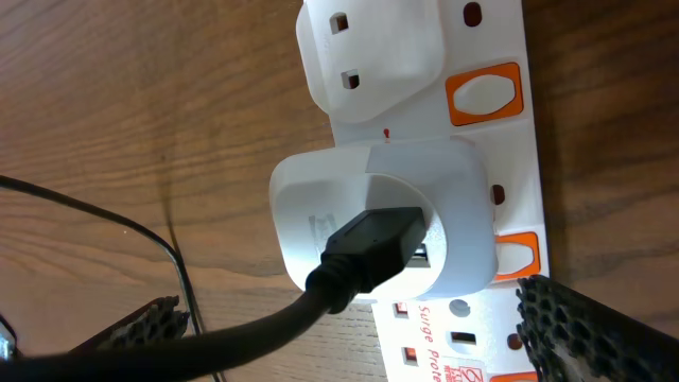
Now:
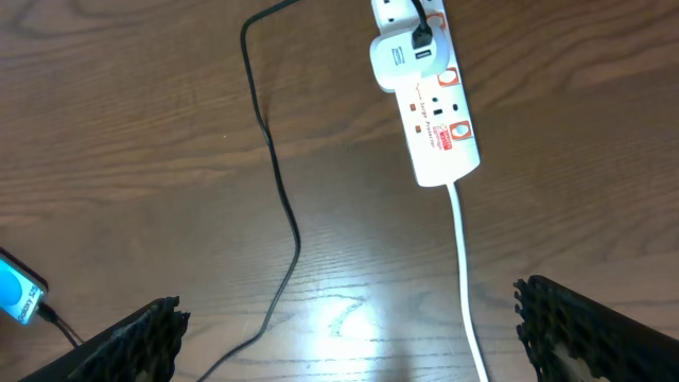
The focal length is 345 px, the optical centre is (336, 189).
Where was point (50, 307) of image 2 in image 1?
[22, 352]
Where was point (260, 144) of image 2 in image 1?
[167, 259]
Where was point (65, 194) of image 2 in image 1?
[1, 250]
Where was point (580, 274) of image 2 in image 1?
out of view
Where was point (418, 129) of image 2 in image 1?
[410, 357]
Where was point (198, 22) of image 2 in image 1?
[60, 43]
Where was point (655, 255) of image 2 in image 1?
out of view
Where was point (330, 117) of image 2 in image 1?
[261, 246]
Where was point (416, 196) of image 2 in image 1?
out of view
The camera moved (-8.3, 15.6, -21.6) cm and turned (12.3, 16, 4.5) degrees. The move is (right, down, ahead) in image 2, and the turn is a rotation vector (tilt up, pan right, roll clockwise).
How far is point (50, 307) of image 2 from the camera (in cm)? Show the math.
In image 1: (22, 352)
Lens distortion: small
With the camera's turn undone = (22, 352) rotated by (-12.3, -16, -4.5) degrees = (-301, 614)
Disparity in x = -301 − 50 = -351 px
Pixels from centre = -301 − 336 = -637 px
Depth = (focal length × move right − pixels from centre × move ahead) / disparity = (345 × (-8.3) − (-637) × (-21.6)) / (-351) = (-2863.5 − 13759.2) / (-351) = -16622.7 / (-351) = 47.4 cm
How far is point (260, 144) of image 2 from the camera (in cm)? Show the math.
In image 1: (167, 259)
Lens distortion: small
With the camera's turn undone = (167, 259) rotated by (-12.3, -16, -4.5) degrees = (13, 389)
Disparity in x = 13 − 260 = -247 px
Pixels from centre = 13 − 336 = -323 px
Depth = (focal length × move right − pixels from centre × move ahead) / disparity = (345 × (-8.3) − (-323) × (-21.6)) / (-247) = (-2863.5 − 6976.8) / (-247) = -9840.3 / (-247) = 39.8 cm
